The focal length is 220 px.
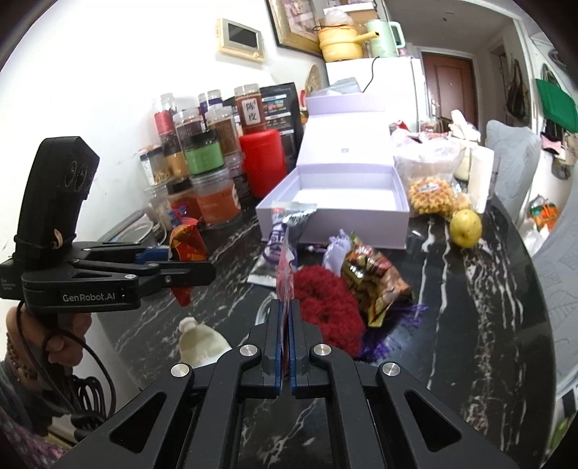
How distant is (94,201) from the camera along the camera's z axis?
34.4 centimetres

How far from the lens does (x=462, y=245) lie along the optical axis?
24.1cm

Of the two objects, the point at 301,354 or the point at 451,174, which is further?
the point at 451,174

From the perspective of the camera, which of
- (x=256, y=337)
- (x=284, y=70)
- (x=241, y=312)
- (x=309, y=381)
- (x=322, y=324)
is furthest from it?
(x=284, y=70)

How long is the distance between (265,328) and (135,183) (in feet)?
1.644

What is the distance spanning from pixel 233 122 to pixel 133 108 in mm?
263

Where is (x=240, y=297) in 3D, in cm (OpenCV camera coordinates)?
(-5.3, 6.2, 26.1)

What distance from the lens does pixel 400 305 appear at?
206 mm

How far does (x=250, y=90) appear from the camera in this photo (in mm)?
392

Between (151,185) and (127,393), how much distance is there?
429 millimetres

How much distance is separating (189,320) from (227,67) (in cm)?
73.5

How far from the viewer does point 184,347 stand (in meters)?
0.184

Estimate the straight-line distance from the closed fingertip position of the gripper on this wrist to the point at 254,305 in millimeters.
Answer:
127

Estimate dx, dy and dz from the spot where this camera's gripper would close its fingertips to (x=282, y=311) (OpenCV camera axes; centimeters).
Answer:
(-0.2, -0.4, -1.9)

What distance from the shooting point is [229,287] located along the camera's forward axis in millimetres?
280

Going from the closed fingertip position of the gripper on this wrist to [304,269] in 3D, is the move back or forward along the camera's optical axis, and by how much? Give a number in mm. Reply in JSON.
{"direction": "forward", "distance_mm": 86}

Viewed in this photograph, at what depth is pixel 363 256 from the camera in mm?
192

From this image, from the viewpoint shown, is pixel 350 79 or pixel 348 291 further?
pixel 350 79

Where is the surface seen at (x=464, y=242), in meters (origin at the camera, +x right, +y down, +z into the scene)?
(0.250, -0.005, 0.234)

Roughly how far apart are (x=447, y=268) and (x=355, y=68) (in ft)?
3.644

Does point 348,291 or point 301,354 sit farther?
point 348,291

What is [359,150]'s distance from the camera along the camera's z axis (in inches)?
17.74

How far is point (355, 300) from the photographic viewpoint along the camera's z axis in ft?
0.598

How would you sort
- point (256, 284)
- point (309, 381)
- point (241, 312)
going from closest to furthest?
point (309, 381) → point (241, 312) → point (256, 284)

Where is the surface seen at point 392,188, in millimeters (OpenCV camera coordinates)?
(229, -123, 423)

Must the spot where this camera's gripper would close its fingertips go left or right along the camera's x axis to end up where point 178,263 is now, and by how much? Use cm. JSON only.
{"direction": "left", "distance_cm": 7.4}

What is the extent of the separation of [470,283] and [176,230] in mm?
315
